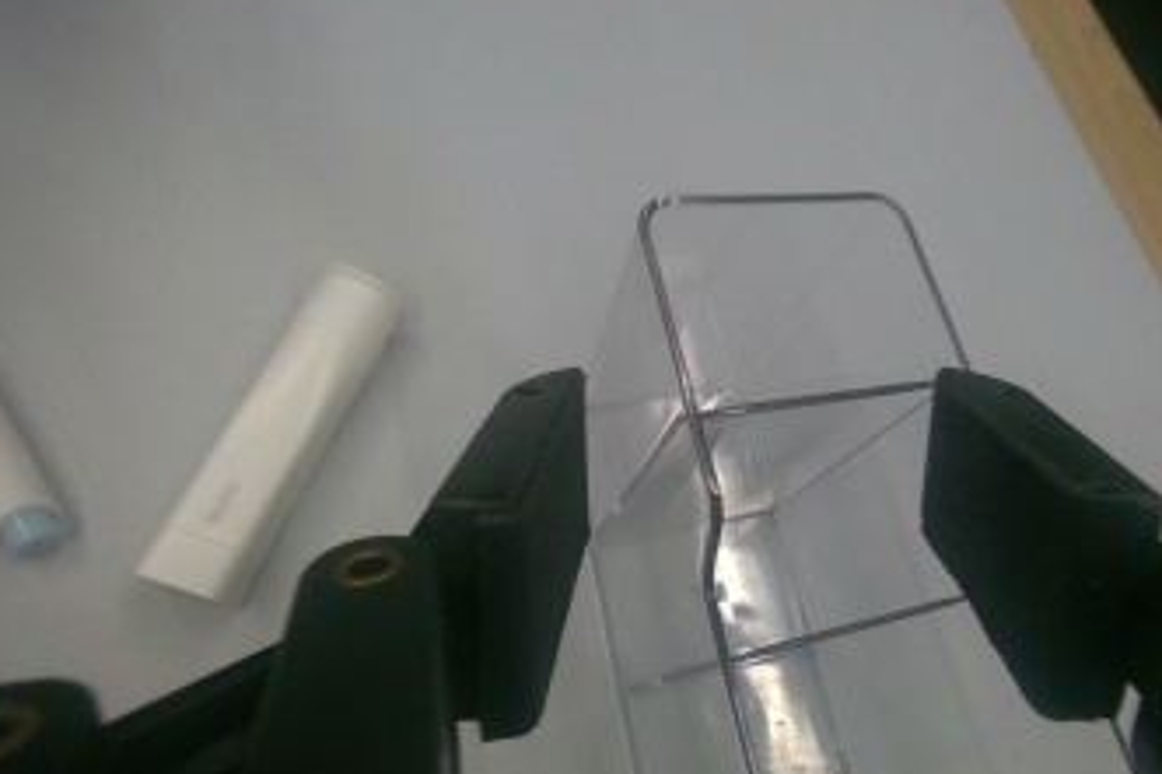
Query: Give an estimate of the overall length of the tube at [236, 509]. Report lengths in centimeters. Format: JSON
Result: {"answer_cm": 8.7}
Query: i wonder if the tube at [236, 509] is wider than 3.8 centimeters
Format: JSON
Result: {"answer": false}
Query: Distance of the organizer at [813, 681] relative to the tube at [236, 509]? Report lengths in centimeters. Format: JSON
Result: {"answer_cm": 16.0}
